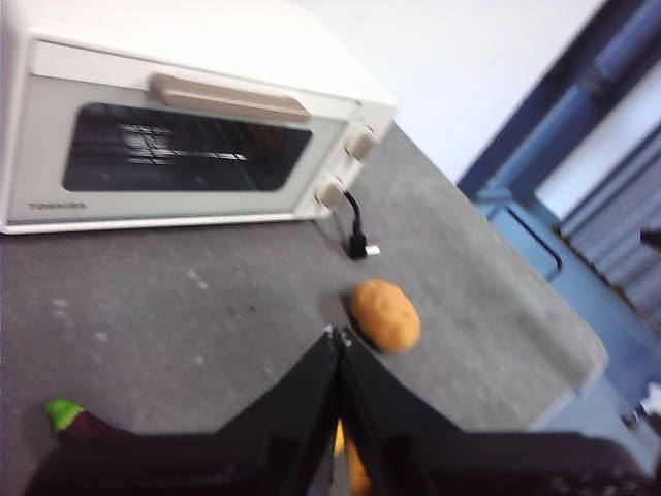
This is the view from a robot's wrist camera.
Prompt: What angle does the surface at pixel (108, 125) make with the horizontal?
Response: approximately 88 deg

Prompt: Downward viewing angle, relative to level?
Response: approximately 35 deg

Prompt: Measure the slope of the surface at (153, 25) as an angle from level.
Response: approximately 1 deg

